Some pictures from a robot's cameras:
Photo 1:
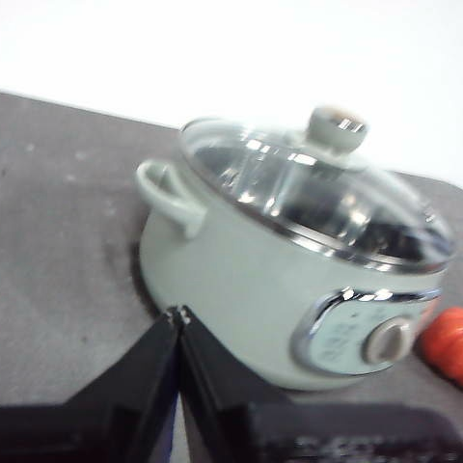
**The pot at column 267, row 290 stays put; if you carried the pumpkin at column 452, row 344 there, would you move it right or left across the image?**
left

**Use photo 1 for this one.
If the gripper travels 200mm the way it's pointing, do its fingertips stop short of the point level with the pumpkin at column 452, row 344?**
Yes

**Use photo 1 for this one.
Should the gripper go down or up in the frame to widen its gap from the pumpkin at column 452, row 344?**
up

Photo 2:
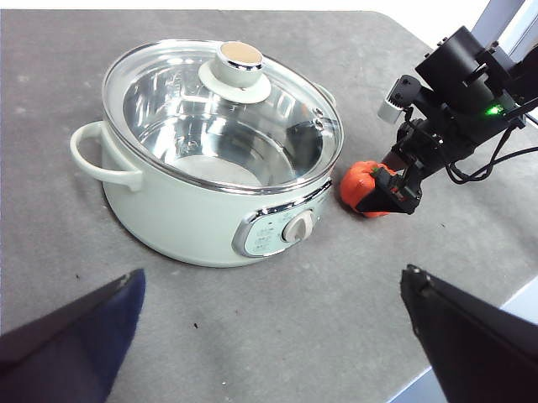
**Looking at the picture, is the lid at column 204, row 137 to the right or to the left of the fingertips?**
left

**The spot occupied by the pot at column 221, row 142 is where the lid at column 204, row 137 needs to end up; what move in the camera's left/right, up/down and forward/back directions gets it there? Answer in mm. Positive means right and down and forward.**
(+21, +4, +7)

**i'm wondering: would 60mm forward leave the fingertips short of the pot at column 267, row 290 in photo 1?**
Yes

